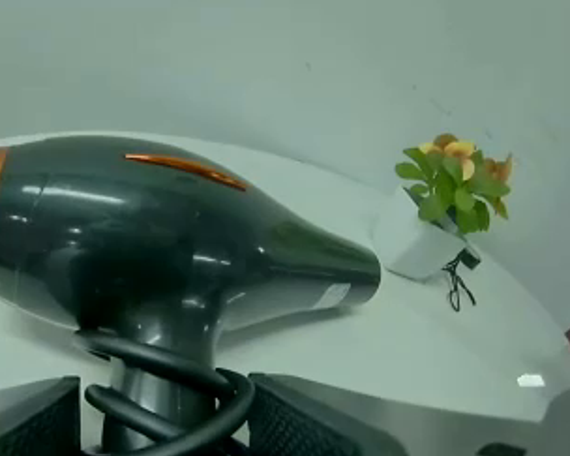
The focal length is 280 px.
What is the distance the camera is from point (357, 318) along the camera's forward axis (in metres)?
0.234

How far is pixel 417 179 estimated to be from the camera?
1.079 feet

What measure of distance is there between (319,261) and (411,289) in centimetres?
21.3

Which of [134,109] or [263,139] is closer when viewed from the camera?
[134,109]

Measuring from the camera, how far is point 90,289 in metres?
0.073

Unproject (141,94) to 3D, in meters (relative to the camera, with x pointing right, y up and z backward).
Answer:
(-0.187, 0.195, -0.344)

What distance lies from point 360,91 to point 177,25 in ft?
0.866

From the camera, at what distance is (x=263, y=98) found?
0.389 meters

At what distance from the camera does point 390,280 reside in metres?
0.302

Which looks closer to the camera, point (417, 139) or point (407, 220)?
point (407, 220)

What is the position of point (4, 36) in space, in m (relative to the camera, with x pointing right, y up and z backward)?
(-0.360, 0.295, -0.226)

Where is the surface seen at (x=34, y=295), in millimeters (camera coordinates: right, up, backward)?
(-81, -23, -67)

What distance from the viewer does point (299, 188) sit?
36.8 cm

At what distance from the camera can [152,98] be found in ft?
1.154

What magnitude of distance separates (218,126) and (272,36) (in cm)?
14.3

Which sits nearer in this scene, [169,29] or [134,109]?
[169,29]

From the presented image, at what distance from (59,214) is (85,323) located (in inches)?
1.60

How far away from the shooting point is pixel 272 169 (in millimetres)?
377

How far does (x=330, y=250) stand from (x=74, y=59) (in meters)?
0.411

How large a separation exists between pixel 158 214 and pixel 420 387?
9.38 inches

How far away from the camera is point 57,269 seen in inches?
2.64
